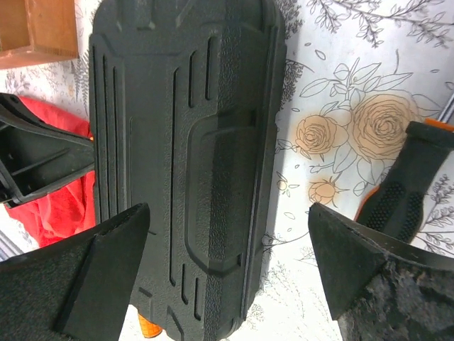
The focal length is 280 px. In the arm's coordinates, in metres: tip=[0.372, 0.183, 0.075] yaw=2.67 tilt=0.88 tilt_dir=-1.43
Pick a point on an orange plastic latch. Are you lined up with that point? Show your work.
Orange plastic latch: pixel (433, 122)
Going straight down, the gripper lands at: (255, 196)
Gap right in the image ≈ 0.086 m
Gap up in the image ≈ 0.046 m
Image right, in the arm's axes = (cos(yaw), sin(yaw)) = (cos(2.67), sin(2.67)) = (-0.891, 0.454)
Image up, in the arm's axes = (-sin(yaw), cos(yaw)) = (-0.454, -0.891)
Move = gap right · image right + gap up · image up = 0.086 · (-0.891, 0.454) + 0.046 · (-0.454, -0.891) = (-0.098, -0.002) m
New position = tip + move = (0.372, 0.183) + (-0.098, -0.002) = (0.274, 0.181) m
Length of the move = √((-0.098)² + (-0.002)²) = 0.098 m
Lined up (within 0.02 m)? 0.098 ≥ 0.02, so no
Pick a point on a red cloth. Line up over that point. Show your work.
Red cloth: pixel (64, 213)
Going straight down, the gripper lands at: (255, 196)
Gap right in the image ≈ -0.271 m
Gap up in the image ≈ -0.064 m
Image right, in the arm's axes = (cos(yaw), sin(yaw)) = (cos(2.67), sin(2.67)) = (-0.891, 0.454)
Image up, in the arm's axes = (-sin(yaw), cos(yaw)) = (-0.454, -0.891)
Move = gap right · image right + gap up · image up = -0.271 · (-0.891, 0.454) + (-0.064) · (-0.454, -0.891) = (0.271, -0.066) m
New position = tip + move = (0.372, 0.183) + (0.271, -0.066) = (0.643, 0.117) m
Length of the move = √(0.271² + (-0.066)²) = 0.279 m
Already lined up (within 0.02 m)? 0.279 ≥ 0.02, so no
